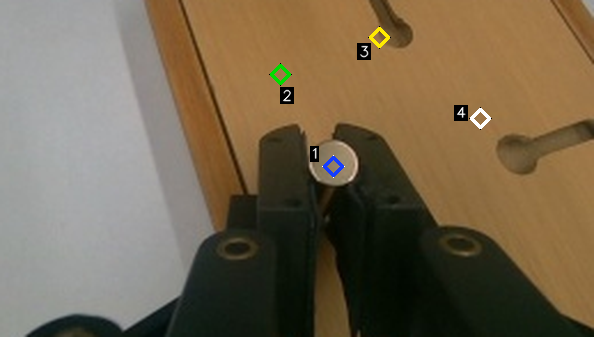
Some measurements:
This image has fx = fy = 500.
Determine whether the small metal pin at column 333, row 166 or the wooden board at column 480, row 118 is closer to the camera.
the small metal pin

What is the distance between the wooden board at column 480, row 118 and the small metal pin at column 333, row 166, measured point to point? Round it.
7 centimeters

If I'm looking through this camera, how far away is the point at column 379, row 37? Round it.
14 centimeters

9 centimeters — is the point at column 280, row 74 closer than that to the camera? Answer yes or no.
no

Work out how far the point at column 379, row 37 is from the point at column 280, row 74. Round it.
3 centimeters

